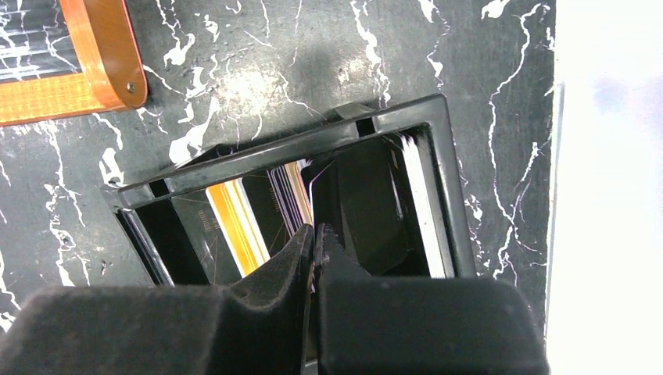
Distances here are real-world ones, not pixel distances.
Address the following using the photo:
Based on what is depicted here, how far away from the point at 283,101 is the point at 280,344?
173mm

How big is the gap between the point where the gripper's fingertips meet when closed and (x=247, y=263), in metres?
0.073

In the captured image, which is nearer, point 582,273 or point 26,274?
point 26,274

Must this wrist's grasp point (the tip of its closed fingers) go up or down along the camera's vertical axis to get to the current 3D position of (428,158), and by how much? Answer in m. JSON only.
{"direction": "up", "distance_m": 0.032}

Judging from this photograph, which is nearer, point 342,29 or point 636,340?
point 342,29

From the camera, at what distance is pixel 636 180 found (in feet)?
0.714

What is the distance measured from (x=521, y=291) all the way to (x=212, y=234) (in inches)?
9.22

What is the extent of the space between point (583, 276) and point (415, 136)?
0.212 meters

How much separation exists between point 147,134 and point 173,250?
0.240ft

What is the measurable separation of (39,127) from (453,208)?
0.796 feet

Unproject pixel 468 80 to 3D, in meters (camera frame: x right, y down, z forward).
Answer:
(0.085, -0.069, 0.210)

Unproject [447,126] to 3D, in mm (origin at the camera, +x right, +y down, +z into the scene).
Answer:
(50, -28, 145)

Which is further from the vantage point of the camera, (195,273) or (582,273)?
(582,273)

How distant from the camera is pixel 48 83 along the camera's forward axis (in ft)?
0.574

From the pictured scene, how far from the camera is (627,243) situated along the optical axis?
23.2 centimetres

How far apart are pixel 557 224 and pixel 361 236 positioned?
146 millimetres

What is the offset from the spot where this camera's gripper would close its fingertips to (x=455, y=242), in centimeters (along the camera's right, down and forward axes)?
(6.7, 0.7, 1.4)

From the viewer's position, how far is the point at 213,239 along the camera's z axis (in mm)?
229

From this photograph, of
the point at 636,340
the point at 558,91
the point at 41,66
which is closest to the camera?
the point at 41,66

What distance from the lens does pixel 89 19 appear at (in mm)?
152

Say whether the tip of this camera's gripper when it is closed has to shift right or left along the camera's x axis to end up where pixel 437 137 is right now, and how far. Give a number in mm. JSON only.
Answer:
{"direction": "right", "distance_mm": 53}

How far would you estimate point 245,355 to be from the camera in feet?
0.153

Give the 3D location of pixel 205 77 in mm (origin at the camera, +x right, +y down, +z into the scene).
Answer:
(-75, -67, 200)

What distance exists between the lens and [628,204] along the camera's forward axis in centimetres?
22.7

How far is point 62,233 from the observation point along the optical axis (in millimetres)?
223

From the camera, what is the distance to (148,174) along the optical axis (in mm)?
215

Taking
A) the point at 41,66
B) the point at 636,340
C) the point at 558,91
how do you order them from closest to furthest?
1. the point at 41,66
2. the point at 558,91
3. the point at 636,340
